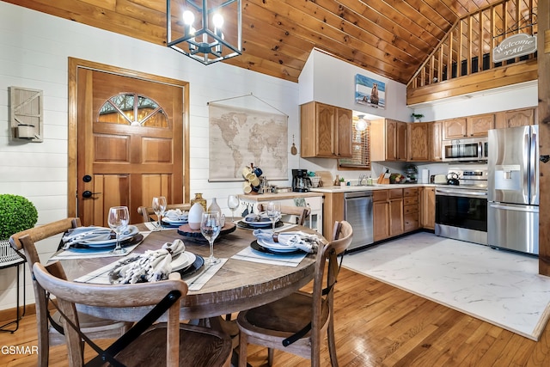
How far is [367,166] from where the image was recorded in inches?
211

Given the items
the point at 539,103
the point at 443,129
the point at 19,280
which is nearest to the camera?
the point at 19,280

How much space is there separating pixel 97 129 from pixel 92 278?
2208 millimetres

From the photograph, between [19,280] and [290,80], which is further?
[290,80]

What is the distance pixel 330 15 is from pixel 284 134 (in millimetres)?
1777

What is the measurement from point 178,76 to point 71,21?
1025mm

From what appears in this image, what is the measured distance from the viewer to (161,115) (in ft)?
10.0

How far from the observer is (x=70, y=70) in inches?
96.9

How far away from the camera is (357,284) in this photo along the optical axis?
2883 millimetres

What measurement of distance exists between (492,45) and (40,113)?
21.4 ft

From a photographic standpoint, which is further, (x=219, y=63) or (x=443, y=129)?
(x=443, y=129)

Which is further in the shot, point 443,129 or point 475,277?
point 443,129

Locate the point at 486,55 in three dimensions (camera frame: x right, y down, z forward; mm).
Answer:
(4083, -2468, 5137)

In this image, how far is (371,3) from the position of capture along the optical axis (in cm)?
395

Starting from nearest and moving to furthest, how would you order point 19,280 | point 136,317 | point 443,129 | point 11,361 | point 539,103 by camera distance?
point 136,317 → point 11,361 → point 19,280 → point 539,103 → point 443,129

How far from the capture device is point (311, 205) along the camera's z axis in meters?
3.73

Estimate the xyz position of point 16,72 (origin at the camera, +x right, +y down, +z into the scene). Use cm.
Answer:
(-217, -93, 224)

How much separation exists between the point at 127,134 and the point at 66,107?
1.80ft

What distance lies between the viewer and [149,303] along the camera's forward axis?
2.32 ft

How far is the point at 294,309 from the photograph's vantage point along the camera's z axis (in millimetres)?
1427

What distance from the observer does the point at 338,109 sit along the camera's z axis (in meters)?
4.33

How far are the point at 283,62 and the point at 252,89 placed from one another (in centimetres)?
67

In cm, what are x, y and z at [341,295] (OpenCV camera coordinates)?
(66, 111, 264)
